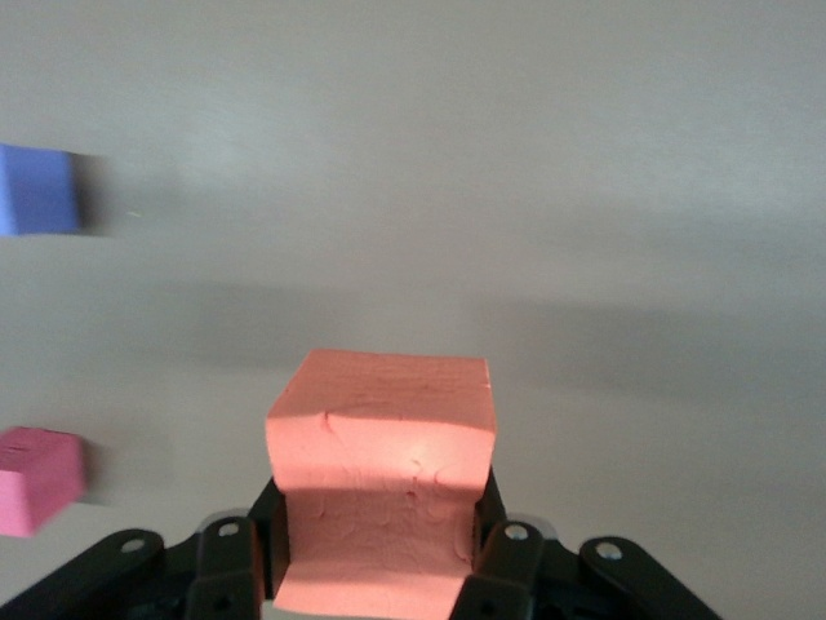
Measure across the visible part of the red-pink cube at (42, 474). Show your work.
True size ≈ 7.8 cm
Edges: (42, 429), (42, 525)
Size in pixels = 525 − 429 = 96 px
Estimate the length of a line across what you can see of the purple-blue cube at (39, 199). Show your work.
True size ≈ 5.8 cm
Edges: (39, 149), (39, 233)
Size in pixels = 233 − 149 = 84 px
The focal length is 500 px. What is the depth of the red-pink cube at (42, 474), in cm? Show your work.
Distance = focal length × true size / size in pixels = 500 × 7.8 / 96 = 40.6 cm
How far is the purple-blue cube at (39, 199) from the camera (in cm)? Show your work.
Distance = focal length × true size / size in pixels = 500 × 5.8 / 84 = 34.5 cm
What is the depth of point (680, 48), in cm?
32.1
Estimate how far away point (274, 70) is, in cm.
34.5
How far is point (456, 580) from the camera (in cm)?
13.3
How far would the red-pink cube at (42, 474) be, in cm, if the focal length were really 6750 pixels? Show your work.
Distance = focal length × true size / size in pixels = 6750 × 7.8 / 96 = 548.4 cm
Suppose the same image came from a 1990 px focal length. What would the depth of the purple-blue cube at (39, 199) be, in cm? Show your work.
Distance = focal length × true size / size in pixels = 1990 × 5.8 / 84 = 137.4 cm
